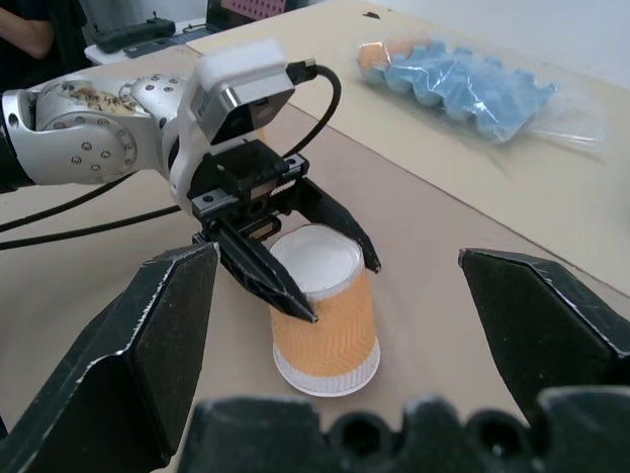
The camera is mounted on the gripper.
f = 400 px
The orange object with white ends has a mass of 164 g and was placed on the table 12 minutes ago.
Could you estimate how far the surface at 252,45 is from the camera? 19.0 centimetres
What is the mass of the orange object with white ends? The orange object has a mass of 164 g.
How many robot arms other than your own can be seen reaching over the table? One arm
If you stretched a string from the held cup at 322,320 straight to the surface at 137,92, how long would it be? 19.0 centimetres
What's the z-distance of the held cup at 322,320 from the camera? 21.7 centimetres
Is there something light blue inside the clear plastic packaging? Yes, there is a bumpy light blue item inside the clear plastic.
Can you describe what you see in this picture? A white and black robot arm grips an orange cup-like object with white ends on a table, with a clear plastic bag holding something light blue behind it and your own dark gripper in the foreground.
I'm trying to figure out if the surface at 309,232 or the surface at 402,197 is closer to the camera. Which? the surface at 309,232
